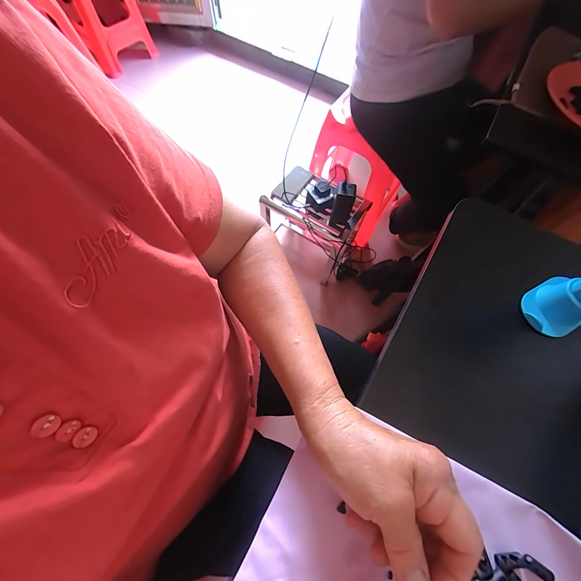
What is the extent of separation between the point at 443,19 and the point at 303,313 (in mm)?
714

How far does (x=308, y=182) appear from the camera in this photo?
3.047 ft

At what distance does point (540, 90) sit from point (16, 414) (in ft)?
2.301

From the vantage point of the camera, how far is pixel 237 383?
1.016ft

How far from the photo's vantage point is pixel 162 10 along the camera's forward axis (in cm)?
154.3

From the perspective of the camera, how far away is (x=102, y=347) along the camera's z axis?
6.15 inches

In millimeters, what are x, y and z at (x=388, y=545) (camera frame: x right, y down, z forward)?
(61, 161, 171)

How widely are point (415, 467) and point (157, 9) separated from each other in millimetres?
2346

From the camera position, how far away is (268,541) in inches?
8.45

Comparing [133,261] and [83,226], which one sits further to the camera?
[133,261]

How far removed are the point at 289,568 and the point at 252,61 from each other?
2.113 m

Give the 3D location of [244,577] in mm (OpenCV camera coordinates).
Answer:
(-35, 219, 207)

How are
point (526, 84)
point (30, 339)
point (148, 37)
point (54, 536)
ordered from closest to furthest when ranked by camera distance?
point (30, 339) < point (54, 536) < point (526, 84) < point (148, 37)

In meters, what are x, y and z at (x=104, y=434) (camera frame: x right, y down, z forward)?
(-0.118, 0.091, 0.171)

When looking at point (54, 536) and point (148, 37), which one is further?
point (148, 37)

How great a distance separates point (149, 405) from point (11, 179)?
0.478 feet

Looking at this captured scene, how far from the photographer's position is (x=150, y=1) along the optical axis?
1.506 m

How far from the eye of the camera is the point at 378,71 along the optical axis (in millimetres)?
677

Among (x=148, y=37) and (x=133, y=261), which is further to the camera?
(x=148, y=37)

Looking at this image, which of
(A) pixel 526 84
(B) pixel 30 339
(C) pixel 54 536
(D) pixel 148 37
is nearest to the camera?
(B) pixel 30 339

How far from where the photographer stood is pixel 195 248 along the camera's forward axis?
0.738ft

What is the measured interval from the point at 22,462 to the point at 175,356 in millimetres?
90

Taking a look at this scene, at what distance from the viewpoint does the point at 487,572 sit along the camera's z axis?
0.206m
